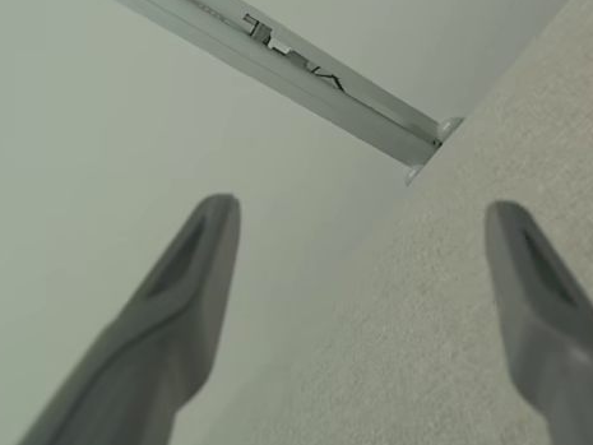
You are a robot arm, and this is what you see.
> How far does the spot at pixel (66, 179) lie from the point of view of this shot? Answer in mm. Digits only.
806
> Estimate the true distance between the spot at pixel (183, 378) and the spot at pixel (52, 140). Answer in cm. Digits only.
74.7
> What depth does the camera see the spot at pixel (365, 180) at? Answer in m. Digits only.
0.773
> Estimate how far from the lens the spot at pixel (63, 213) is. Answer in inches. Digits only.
33.0
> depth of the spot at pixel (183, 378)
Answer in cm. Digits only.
8.7
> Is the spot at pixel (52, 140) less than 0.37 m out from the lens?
No
